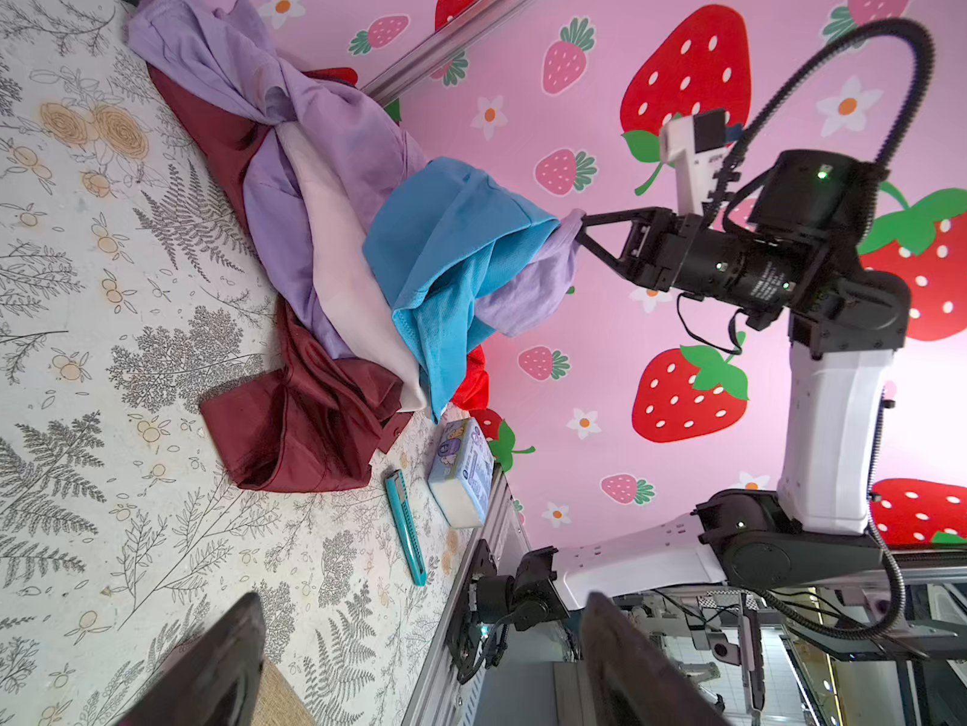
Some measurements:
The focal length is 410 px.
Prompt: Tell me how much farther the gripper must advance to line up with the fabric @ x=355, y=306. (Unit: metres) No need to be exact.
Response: Approximately 0.32 m.

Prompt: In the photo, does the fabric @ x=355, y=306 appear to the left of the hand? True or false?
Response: True

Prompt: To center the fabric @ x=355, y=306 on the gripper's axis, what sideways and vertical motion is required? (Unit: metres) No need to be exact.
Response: Left 0.07 m, down 0.03 m.

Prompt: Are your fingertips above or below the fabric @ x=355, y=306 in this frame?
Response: Below.

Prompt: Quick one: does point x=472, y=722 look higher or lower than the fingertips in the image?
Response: Lower.

